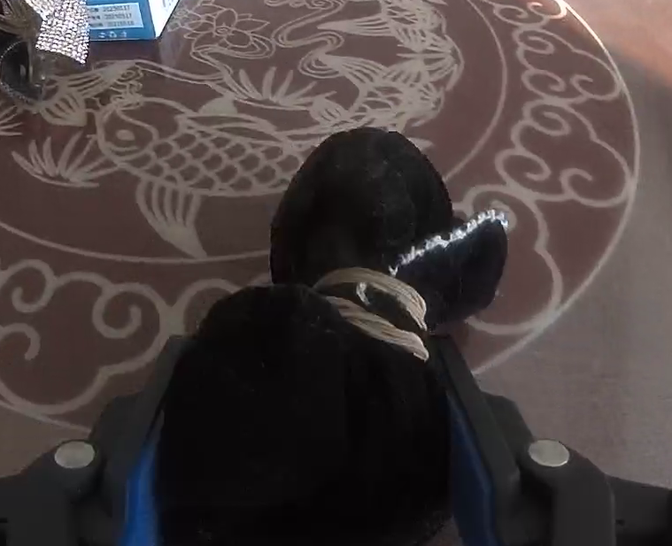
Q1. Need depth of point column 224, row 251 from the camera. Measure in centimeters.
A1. About 14.8 cm.

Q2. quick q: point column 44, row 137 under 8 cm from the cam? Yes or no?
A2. No.

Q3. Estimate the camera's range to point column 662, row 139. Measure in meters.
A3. About 0.181 m.

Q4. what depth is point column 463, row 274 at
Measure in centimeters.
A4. About 11.9 cm.

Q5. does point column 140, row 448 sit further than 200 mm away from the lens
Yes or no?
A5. No.

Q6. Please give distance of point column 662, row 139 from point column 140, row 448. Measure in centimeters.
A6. About 20.4 cm.

